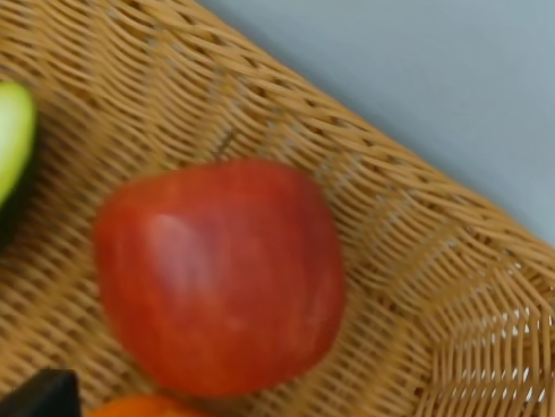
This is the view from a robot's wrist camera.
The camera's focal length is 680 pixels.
Need depth of the apple near (221, 273) from the camera. No need to be exact.
19 cm
How far apart are point (378, 261) and the apple near (221, 273) in real space, point to point? No need to be exact.
10 cm
What's the camera depth reading for point (425, 263)? No need to be exact.
26 cm
From the camera, how far is point (71, 8)? No need to be exact.
25 cm
how far between point (449, 313) and point (220, 202)
No need to be exact.
12 cm
Please report the distance between the lens and point (220, 202). No need to be exact.
19 cm
From this vantage point, how far off is point (449, 313)? No need to be exact.
27 cm
